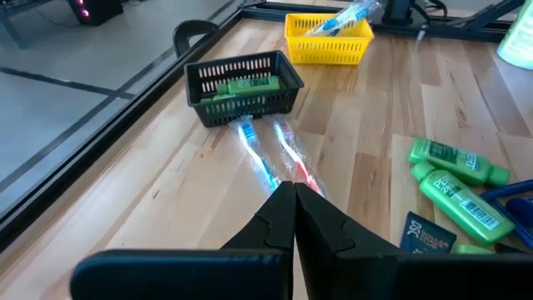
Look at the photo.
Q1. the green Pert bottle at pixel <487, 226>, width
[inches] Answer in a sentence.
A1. The physical width of the green Pert bottle at pixel <487, 226> comes out to 1.4 in.

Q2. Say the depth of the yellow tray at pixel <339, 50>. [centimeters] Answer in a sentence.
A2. Seen from the camera, the yellow tray at pixel <339, 50> lies at a depth of 47.8 cm.

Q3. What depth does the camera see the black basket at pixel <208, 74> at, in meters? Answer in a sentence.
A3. From the viewpoint of this photo, the black basket at pixel <208, 74> is 0.429 m away.

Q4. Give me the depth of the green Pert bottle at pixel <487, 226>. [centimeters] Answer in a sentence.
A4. Seen from the camera, the green Pert bottle at pixel <487, 226> lies at a depth of 24.3 cm.

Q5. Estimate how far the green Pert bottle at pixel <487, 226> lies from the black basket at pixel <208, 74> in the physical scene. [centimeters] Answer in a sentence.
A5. The black basket at pixel <208, 74> and the green Pert bottle at pixel <487, 226> sit about 39.7 cm from each other.

